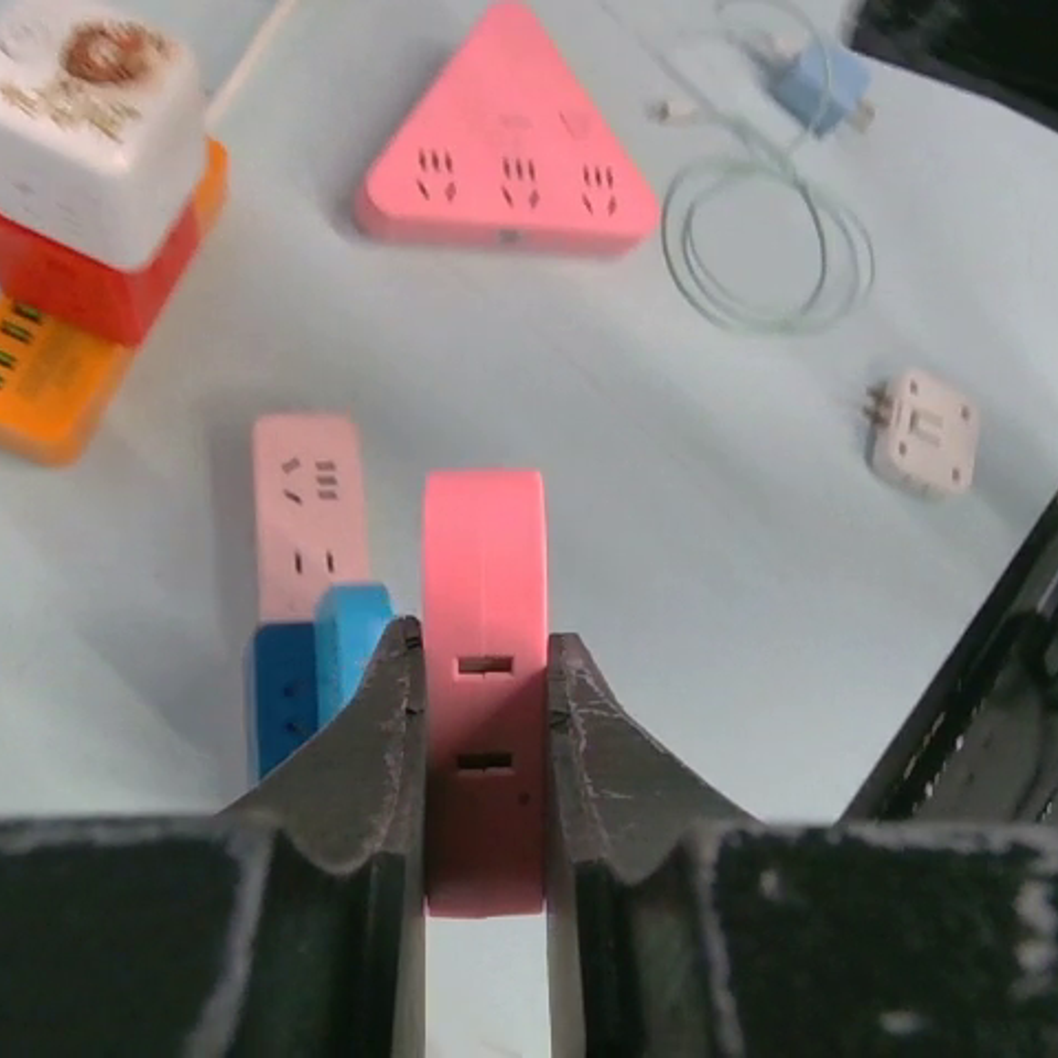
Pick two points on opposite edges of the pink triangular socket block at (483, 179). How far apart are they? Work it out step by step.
Real size ≈ 12.4 cm
Edges: (393, 239), (595, 105)
Size in the image = sqrt((595 - 393)^2 + (239 - 105)^2) = 242 px
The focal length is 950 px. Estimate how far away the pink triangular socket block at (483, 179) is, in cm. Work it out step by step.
Depth = focal length * real size / size in the image = 950 * 12.4 / 242 = 48.7 cm
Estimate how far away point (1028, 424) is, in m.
0.569
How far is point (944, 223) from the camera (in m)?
0.590
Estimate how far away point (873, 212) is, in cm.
57.4
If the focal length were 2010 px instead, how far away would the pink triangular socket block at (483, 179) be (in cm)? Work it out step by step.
Depth = focal length * real size / size in the image = 2010 * 12.4 / 242 = 103.0 cm
